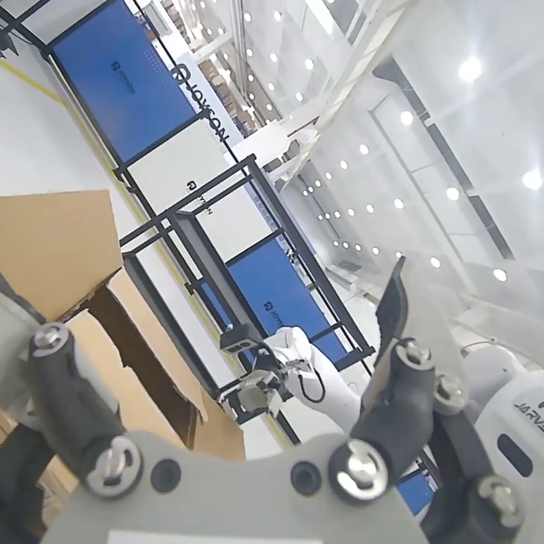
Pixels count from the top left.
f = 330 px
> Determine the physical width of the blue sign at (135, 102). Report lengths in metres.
0.86 m
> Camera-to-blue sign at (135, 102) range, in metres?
3.18 m
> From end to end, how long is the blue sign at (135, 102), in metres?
1.39 m
